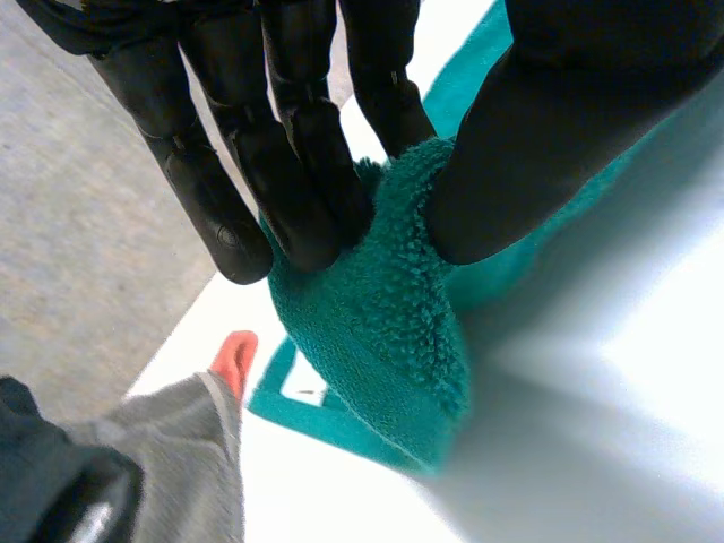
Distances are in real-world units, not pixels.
The distance separating the spot at 8,174 and the spot at 33,41 is roughly 180 mm.
By my estimate, the spot at 534,368 is 209 mm from the camera.
Of the spot at 337,481 and the spot at 33,41, the one in front from the camera's view is the spot at 337,481.
Between the spot at 574,482 and the spot at 182,447, the lens is nearest to the spot at 574,482.
The segment joining the spot at 11,143 and the spot at 574,482 has a length of 723 mm.
The range from the camera to the spot at 11,143 is 576 mm.
